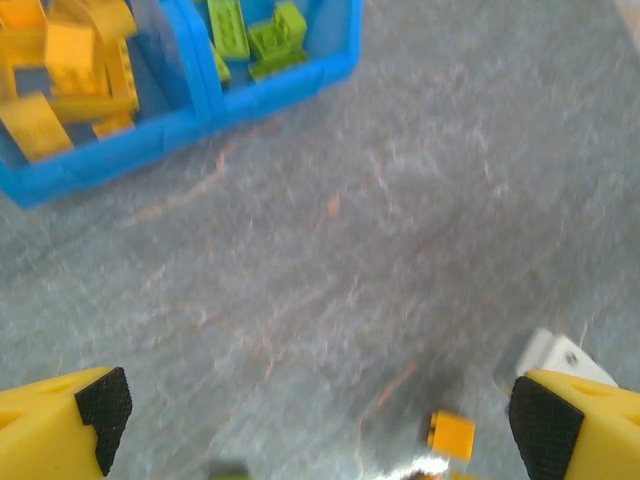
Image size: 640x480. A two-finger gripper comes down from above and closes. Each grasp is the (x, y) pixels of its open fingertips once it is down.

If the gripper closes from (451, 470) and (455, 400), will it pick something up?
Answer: Yes

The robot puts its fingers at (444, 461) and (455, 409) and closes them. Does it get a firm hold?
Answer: Yes

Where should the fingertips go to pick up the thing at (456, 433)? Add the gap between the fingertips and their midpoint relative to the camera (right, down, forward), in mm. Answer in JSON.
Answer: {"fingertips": [[440, 397], [450, 470]], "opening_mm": 61, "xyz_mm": [117, 173, 351]}

